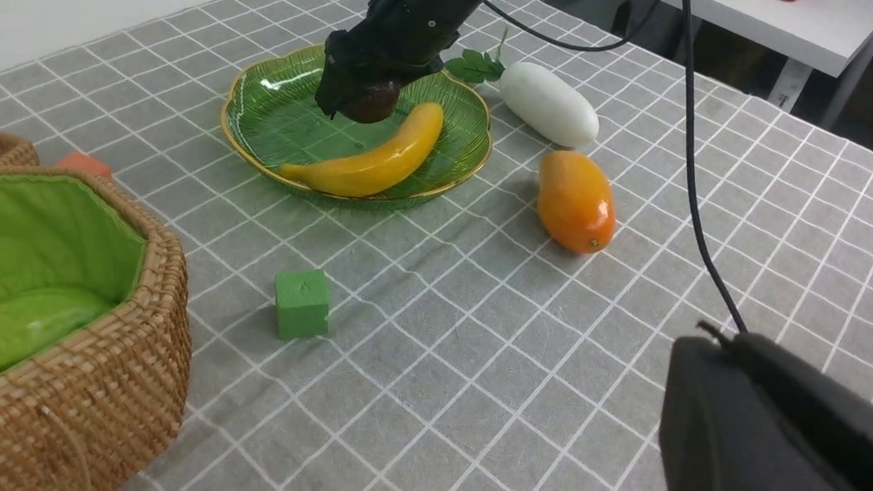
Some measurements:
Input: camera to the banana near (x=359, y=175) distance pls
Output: 62.2 centimeters
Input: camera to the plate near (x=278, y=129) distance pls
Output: 70.5 centimeters
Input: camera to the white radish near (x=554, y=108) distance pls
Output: 74.7 centimeters
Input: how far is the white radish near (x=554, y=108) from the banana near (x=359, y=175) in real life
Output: 23.2 centimeters
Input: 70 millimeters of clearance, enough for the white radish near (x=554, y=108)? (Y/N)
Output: Y
